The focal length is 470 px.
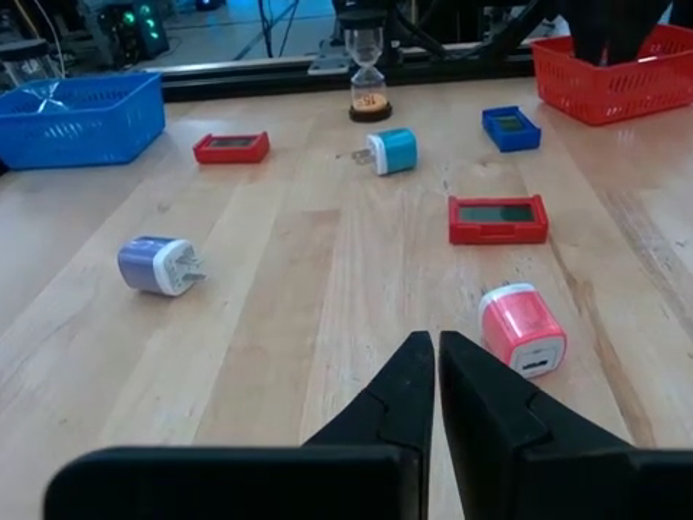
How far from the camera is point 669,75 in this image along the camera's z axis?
15.59 inches

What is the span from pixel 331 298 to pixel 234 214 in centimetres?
13.4

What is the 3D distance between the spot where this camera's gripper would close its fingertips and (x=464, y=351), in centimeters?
1.8

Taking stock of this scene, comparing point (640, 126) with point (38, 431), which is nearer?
point (38, 431)

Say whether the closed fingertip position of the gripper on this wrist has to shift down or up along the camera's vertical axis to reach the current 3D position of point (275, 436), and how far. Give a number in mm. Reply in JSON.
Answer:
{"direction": "down", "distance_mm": 57}

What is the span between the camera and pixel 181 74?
63.7cm

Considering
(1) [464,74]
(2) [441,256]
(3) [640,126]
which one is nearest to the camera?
(2) [441,256]

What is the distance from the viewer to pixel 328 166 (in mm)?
414

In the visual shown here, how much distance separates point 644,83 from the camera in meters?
0.394

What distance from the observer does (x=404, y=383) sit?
7.6 cm

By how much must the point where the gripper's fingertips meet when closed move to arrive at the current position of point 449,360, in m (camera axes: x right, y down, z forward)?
(0.000, -0.001, -0.018)

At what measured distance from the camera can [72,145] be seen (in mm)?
462

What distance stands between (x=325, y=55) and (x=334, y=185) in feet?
1.050

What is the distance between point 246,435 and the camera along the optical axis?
21.0 cm

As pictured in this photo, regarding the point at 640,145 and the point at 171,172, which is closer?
the point at 640,145

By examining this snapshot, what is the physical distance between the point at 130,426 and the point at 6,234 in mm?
254

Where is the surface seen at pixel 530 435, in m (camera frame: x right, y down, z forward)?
(0.024, 0.023, 0.059)

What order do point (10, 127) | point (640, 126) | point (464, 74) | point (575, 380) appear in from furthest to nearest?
point (464, 74) > point (10, 127) > point (640, 126) > point (575, 380)

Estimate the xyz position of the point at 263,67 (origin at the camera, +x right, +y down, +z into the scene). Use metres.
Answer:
(-0.108, -0.254, 0.629)

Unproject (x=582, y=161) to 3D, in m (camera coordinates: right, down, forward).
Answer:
(0.193, -0.081, 0.366)

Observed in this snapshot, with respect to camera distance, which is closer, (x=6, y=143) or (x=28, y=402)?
(x=28, y=402)

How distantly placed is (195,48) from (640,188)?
4.108 metres

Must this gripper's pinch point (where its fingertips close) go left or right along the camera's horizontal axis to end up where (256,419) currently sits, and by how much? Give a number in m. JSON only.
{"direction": "left", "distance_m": 0.060}

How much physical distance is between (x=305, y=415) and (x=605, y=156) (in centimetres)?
31.9

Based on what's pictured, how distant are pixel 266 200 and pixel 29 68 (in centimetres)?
30.4

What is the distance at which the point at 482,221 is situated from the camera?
293mm

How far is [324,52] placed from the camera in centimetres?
63.9
